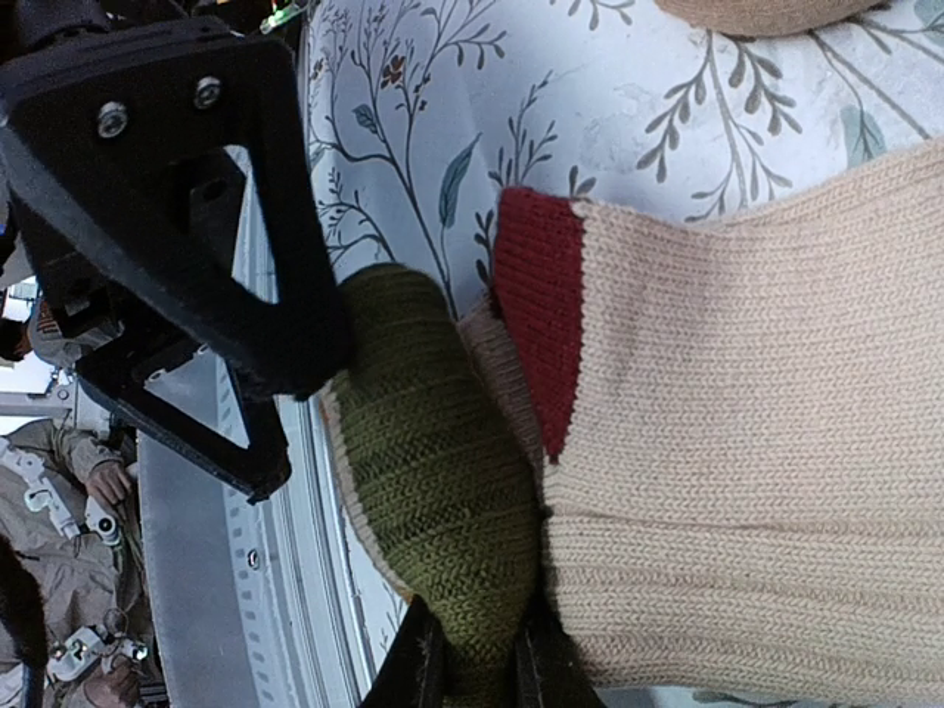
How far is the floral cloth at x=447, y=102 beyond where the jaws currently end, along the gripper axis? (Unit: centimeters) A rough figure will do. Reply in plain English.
The forward offset of the floral cloth at x=447, y=102 from the gripper's fingertips along the gripper's pointing direction is 10 cm.
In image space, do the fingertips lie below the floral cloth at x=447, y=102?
Yes.
